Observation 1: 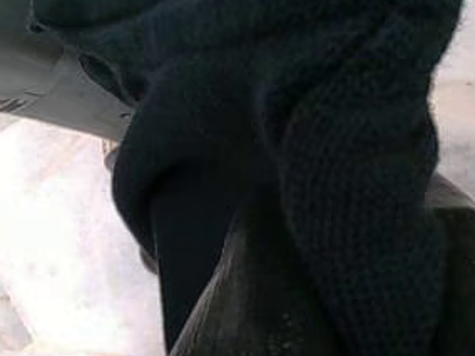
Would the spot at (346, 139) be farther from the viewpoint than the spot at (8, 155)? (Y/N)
N.

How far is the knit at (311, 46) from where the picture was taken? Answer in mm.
63

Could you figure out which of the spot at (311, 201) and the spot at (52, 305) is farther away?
spot at (52, 305)

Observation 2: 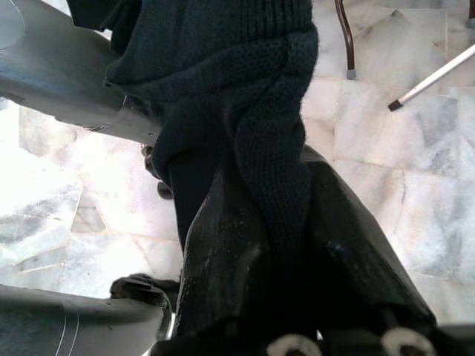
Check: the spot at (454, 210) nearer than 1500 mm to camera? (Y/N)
Y.

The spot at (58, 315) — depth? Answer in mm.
259

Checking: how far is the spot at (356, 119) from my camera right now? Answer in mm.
875

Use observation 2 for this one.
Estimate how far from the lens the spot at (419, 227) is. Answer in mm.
780

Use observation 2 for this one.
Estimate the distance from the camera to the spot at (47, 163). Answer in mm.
885

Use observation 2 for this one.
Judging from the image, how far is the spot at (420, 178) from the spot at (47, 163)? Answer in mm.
1064

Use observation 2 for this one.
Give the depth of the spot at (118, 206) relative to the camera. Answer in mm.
830

